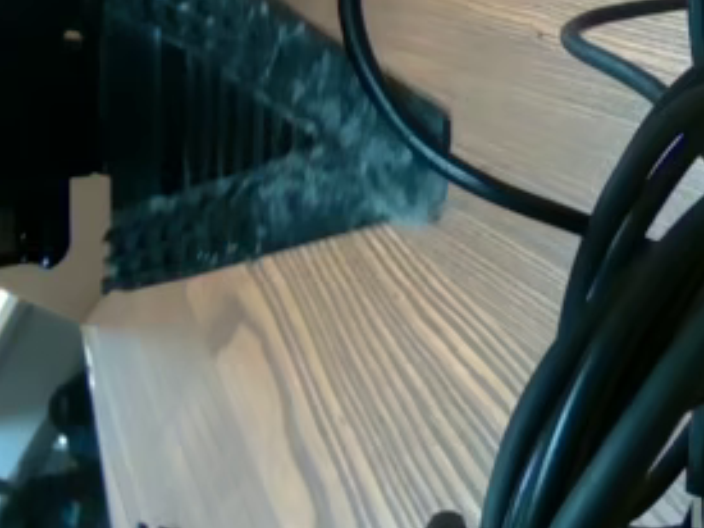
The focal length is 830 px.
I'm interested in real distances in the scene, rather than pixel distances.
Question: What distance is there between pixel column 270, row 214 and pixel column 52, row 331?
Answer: 2323 mm

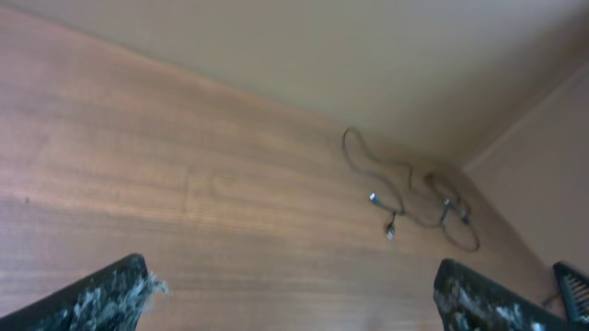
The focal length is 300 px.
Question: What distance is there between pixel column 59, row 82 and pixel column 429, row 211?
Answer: 736 mm

